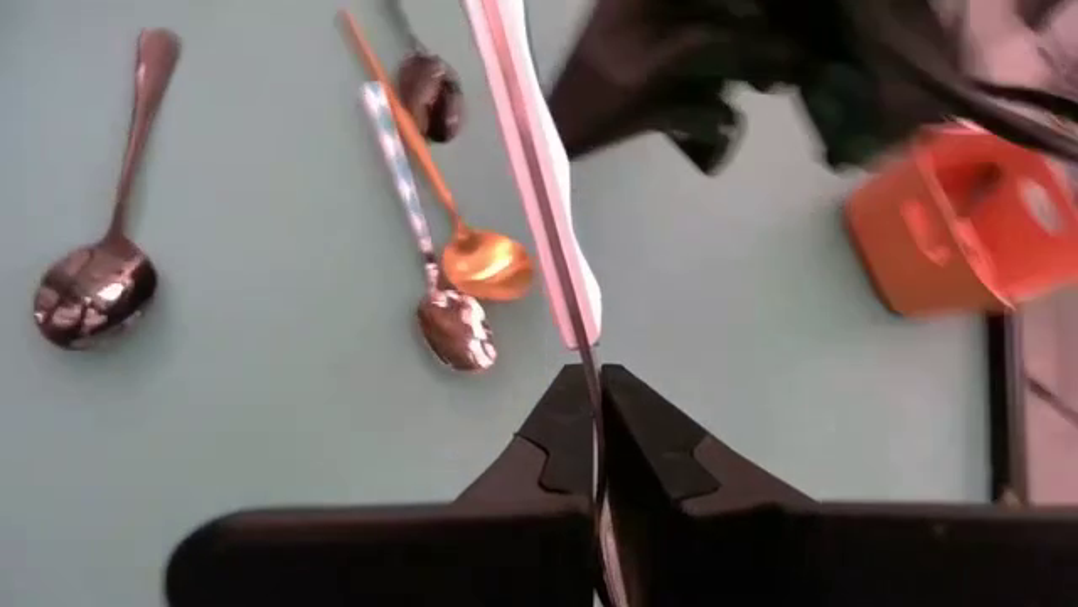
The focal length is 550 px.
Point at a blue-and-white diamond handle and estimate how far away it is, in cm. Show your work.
Pixel: (373, 93)
Edges: (368, 83), (437, 272)
Span in the image = sqrt((437 - 368)^2 + (272 - 83)^2) = 201 px
Real span: about 11.5 cm
Distance = focal length * real span / span in the image = 550 * 11.5 / 201 = 31.5 cm
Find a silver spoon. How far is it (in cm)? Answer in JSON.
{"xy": [98, 285], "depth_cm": 22.5}
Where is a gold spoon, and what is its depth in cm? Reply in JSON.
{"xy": [484, 258], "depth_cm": 29.3}
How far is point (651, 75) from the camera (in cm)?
18.5
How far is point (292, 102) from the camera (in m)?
0.298
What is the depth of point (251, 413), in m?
0.245
